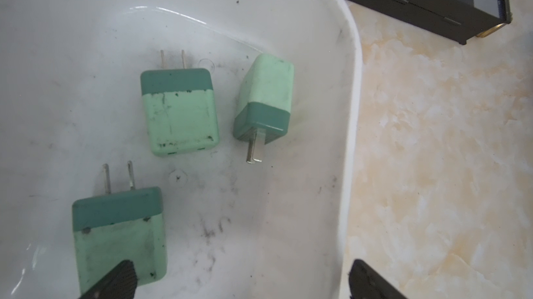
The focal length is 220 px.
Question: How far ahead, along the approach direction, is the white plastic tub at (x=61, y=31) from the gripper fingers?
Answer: 6.5 cm

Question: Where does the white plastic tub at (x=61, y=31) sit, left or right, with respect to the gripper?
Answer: left

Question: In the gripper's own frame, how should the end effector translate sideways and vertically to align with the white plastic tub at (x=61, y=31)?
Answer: left: 9.5 cm; up: 8.9 cm

